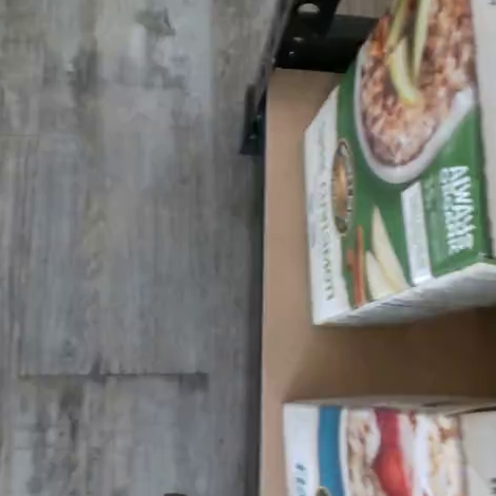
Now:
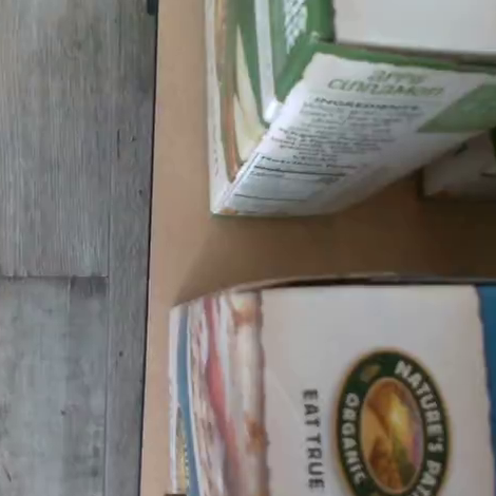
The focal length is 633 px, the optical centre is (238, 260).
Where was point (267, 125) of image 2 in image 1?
[413, 285]
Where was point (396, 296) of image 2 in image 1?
out of view
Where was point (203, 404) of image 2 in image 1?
[368, 488]
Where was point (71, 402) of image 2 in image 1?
[180, 485]
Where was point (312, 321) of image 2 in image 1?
[494, 434]
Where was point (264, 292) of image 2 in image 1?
[464, 416]
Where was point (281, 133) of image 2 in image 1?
[422, 290]
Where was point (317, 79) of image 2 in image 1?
[471, 271]
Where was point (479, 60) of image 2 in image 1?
out of view
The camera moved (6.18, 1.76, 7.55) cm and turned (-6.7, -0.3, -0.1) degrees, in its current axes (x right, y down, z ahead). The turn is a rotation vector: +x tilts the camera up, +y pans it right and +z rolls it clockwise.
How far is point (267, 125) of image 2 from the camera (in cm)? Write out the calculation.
Same point in image 1: (413, 285)
Lens distortion: small
With the camera's turn undone = (413, 285) rotated by (6.7, 0.3, 0.1) degrees = (417, 211)
Disparity in x = 417 − 267 = 150 px
Pixels from centre = 417 − 238 = 179 px
Depth = (focal length × move right − pixels from centre × move ahead) / disparity = (633 × 6.18 − 179 × 7.55) / 150 = (3911.94 − 1351.45) / 150 = 2560.49 / 150 = 17.1 cm
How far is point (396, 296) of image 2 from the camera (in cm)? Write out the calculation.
Same point in image 1: out of view, so can't triangulate
Depth ≈ 11.8 cm
